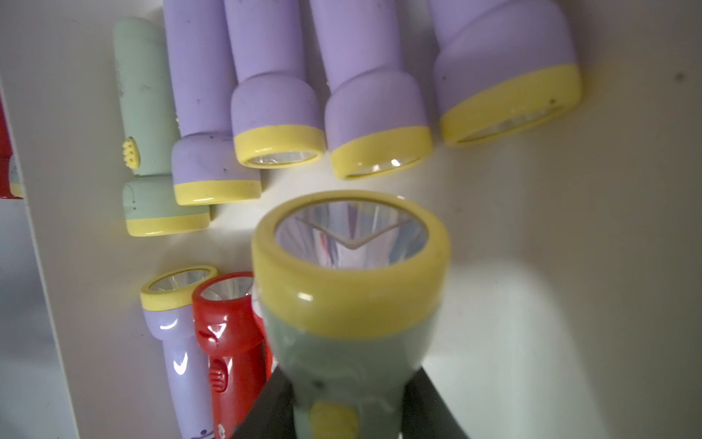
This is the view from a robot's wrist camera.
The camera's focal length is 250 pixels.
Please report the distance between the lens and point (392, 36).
I'd say 9.9cm.
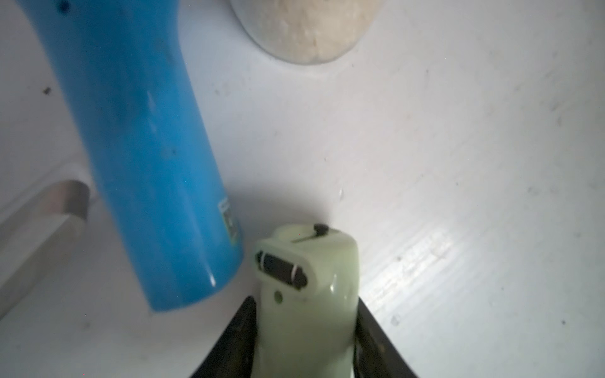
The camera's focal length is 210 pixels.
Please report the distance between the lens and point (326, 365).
I'd say 7.0cm.
